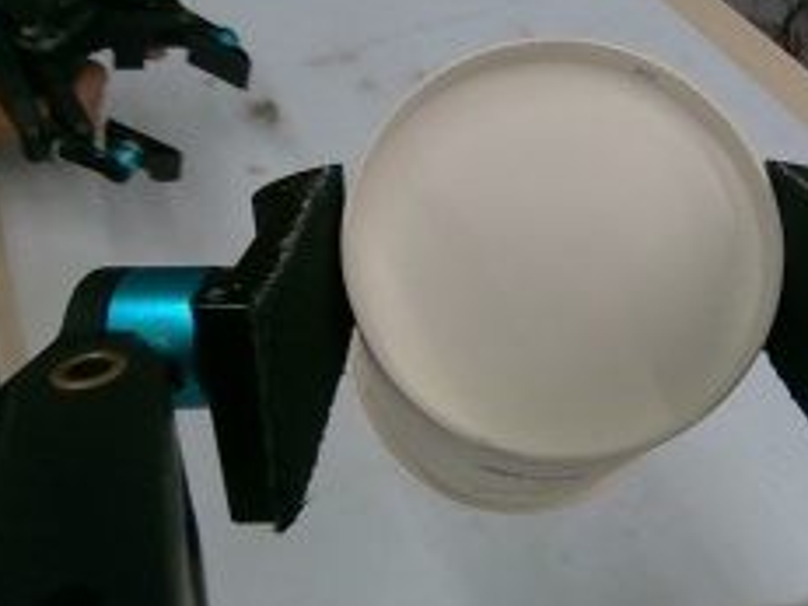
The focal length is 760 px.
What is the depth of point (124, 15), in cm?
41.5
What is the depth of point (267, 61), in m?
0.544
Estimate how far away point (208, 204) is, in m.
0.458
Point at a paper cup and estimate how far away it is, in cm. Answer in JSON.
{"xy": [561, 232], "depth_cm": 10.2}
